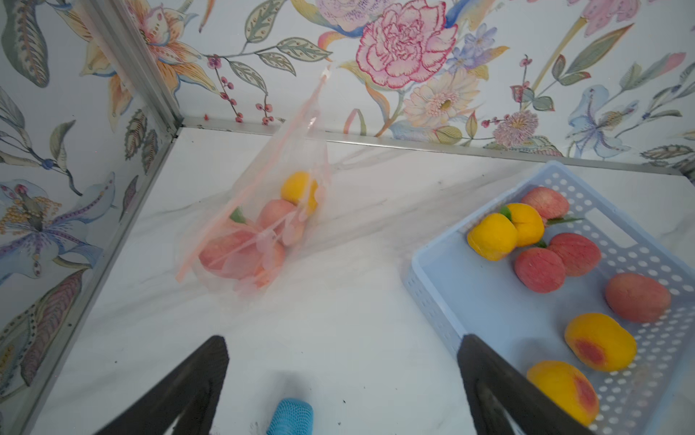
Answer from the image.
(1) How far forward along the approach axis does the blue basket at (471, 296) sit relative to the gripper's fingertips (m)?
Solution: 0.204 meters
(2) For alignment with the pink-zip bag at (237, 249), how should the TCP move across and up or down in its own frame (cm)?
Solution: left: 10.4 centimeters, down: 5.0 centimeters
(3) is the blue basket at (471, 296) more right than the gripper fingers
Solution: yes
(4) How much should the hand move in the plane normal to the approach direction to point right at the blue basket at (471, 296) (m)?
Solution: right: 0.187 meters, down: 0.177 meters
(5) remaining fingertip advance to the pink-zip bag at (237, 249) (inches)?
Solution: 5.3 inches
